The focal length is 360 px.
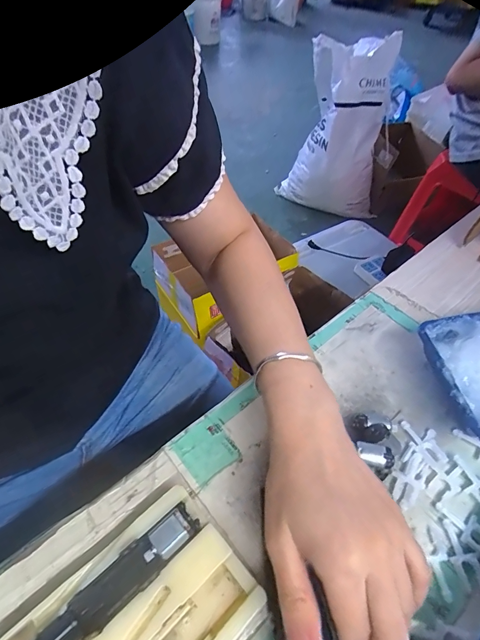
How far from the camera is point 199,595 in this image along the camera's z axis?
0.219 metres

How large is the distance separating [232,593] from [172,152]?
27.8 centimetres

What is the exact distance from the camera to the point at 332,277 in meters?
1.032

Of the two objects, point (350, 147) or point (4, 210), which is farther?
point (350, 147)

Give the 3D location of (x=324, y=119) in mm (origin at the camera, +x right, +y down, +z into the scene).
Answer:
(328, -781, 1396)

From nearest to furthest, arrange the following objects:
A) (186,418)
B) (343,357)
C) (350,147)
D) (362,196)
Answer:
(343,357), (186,418), (350,147), (362,196)

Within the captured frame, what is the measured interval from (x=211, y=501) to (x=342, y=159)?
144.2cm

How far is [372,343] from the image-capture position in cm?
36.0

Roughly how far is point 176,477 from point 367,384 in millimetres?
186

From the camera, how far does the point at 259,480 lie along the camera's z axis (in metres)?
0.273

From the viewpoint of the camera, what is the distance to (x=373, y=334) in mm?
367

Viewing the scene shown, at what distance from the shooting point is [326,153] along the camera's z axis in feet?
4.638

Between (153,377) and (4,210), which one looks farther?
(153,377)

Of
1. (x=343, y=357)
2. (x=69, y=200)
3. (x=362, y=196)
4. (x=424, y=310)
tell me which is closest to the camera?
(x=69, y=200)

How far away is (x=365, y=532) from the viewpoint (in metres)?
0.186

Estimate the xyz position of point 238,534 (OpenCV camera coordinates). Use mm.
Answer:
(-1, 149, 249)

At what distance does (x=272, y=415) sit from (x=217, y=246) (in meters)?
0.168

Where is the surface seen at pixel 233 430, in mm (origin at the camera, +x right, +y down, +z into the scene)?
(-5, 92, 300)

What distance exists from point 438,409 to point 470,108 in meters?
1.030

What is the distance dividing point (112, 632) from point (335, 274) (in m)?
0.947

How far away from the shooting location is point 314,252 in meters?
1.055

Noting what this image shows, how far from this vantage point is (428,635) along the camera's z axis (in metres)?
0.216
